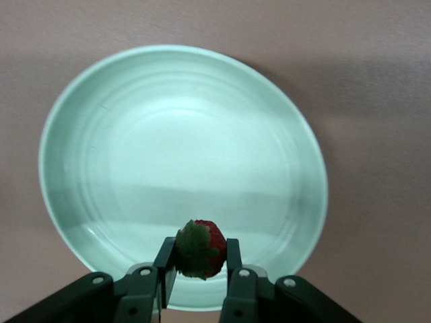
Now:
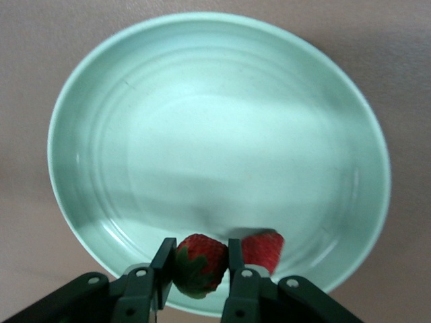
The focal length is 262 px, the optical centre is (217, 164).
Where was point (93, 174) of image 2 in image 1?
[81, 188]
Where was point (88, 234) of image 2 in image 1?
[79, 243]
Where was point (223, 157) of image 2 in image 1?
[192, 162]
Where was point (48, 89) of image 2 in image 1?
[38, 119]
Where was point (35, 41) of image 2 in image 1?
[26, 80]
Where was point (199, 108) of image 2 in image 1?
[166, 122]
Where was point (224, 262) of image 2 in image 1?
moved
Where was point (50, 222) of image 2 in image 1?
[45, 239]
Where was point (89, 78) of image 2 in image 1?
[71, 105]
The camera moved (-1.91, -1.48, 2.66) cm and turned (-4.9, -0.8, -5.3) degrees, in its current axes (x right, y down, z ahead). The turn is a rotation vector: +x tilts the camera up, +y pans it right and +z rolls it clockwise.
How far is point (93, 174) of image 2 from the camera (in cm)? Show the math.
Same point in image 1: (81, 188)
Lens distortion: small
Corrected for the turn = (81, 188) rotated by (4.9, 0.8, 5.3) degrees = (85, 153)
Parallax in y = 153 − 174 = -21 px
Pixels from centre = 153 − 164 = -11 px
Depth = (focal length × move down − pixels from centre × move ahead) / parallax = (262 × (-1.48) − (-11) × 2.66) / (-21) = (-387.76 − (-29.26)) / (-21) = -358.5 / (-21) = 17.1 cm
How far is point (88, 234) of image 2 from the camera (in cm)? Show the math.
Same point in image 1: (79, 243)
Lens distortion: small
Corrected for the turn = (79, 243) rotated by (4.9, 0.8, 5.3) degrees = (81, 206)
Parallax in y = 206 − 234 = -28 px
Pixels from centre = 206 − 164 = 42 px
Depth = (focal length × move down − pixels from centre × move ahead) / parallax = (262 × (-1.48) − 42 × 2.66) / (-28) = (-387.76 − 111.72) / (-28) = -499.48 / (-28) = 17.8 cm
